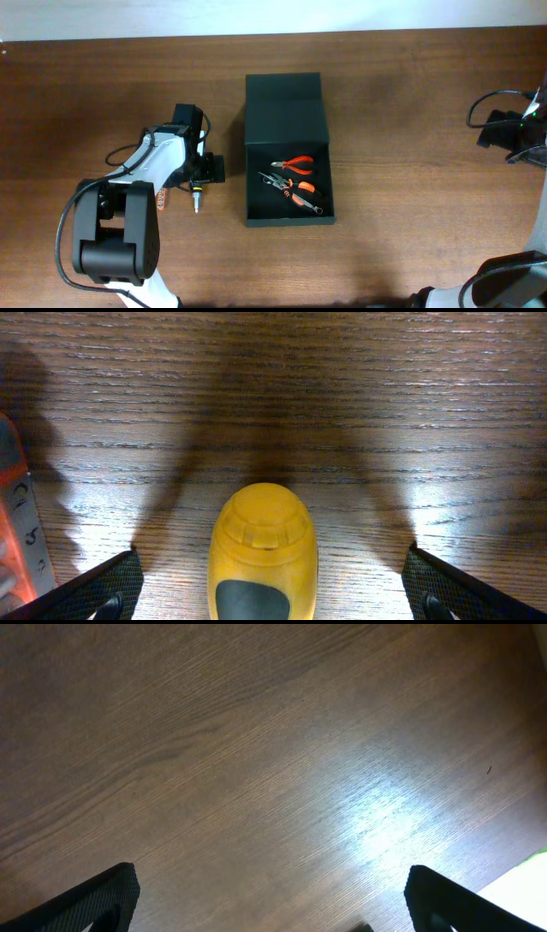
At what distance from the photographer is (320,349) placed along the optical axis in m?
0.070

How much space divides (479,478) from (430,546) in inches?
1.06

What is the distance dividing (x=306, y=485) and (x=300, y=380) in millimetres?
31

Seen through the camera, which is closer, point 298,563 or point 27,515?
point 298,563

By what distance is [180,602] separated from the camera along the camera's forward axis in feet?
0.345

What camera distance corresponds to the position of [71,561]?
9.8 cm

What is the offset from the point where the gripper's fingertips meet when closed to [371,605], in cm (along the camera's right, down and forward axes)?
(3.8, 1.9, 1.0)

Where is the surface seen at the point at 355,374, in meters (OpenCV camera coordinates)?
(0.021, -0.024, 0.073)

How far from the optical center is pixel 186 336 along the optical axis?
6.9 centimetres

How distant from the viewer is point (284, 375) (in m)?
0.073

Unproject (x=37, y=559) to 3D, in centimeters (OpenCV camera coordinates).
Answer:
(-7.8, 3.1, 9.0)

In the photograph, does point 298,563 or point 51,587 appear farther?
point 51,587

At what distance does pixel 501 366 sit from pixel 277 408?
5.9 centimetres

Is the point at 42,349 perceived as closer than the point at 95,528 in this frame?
Yes

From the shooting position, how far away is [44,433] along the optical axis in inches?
3.13

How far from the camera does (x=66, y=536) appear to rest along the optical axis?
9.4 cm

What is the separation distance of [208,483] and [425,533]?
0.072 m

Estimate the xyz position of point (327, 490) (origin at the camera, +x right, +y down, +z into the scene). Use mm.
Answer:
(16, 7, 86)

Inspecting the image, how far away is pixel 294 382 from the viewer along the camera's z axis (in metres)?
0.073

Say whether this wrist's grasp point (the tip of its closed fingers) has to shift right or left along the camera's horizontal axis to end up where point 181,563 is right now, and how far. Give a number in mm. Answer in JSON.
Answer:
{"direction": "left", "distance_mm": 32}

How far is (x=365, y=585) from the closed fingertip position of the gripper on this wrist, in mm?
36

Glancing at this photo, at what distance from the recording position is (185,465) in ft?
0.272

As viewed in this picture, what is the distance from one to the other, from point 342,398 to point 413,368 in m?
0.020

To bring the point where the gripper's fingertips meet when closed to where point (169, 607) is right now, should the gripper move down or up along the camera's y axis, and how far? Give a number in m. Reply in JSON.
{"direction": "down", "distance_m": 0.020}

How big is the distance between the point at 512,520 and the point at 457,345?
2.38 inches
